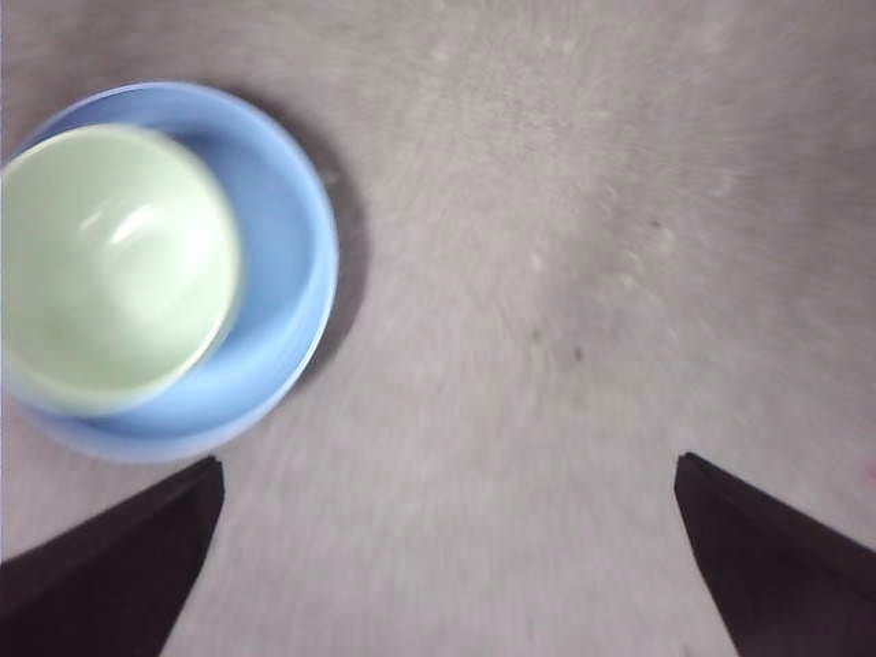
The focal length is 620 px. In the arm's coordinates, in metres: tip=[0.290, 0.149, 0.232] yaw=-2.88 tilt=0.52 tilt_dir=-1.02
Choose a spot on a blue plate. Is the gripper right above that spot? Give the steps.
Blue plate: at (268, 178)
Going straight down, the gripper lands at: (509, 431)
Gap right in the picture: about -0.133 m
Gap up in the picture: about 0.138 m
Picture right, in the arm's axes = (cos(yaw), sin(yaw)) = (cos(-2.88), sin(-2.88)) = (-0.966, -0.259)
Picture up, in the arm's axes = (-sin(yaw), cos(yaw)) = (0.259, -0.966)
Move = gap right * picture right + gap up * picture up = -0.133 * (-0.966, -0.259) + 0.138 * (0.259, -0.966) = (0.164, -0.099) m
Target = tip + move = (0.290, 0.149) + (0.164, -0.099) = (0.454, 0.050) m
Length of the move = sqrt(0.164^2 + (-0.099)^2) = 0.192 m
Lined up (within 0.02 m)? 0.192 >= 0.02, so no
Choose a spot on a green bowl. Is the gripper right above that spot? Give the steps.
Green bowl: at (123, 247)
Going straight down, the gripper lands at: (509, 431)
Gap right in the picture: about -0.212 m
Gap up in the picture: about 0.099 m
Picture right, in the arm's axes = (cos(yaw), sin(yaw)) = (cos(-2.88), sin(-2.88)) = (-0.966, -0.259)
Picture up, in the arm's axes = (-sin(yaw), cos(yaw)) = (0.259, -0.966)
Move = gap right * picture right + gap up * picture up = -0.212 * (-0.966, -0.259) + 0.099 * (0.259, -0.966) = (0.230, -0.041) m
Target = tip + move = (0.290, 0.149) + (0.230, -0.041) = (0.520, 0.108) m
Length of the move = sqrt(0.230^2 + (-0.041)^2) = 0.234 m
Lined up (within 0.02 m)? 0.234 >= 0.02, so no
